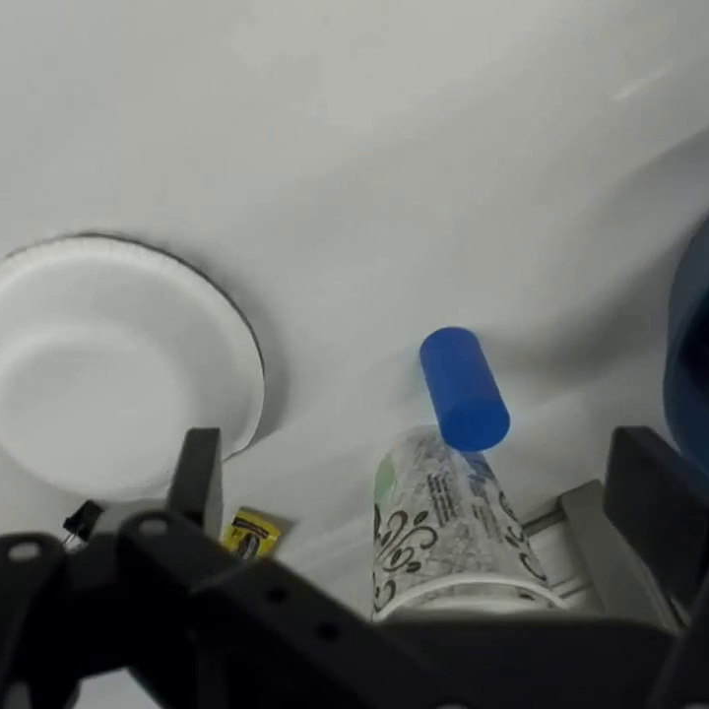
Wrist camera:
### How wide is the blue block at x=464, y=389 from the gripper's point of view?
29 millimeters

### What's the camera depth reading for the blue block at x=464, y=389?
306 millimeters

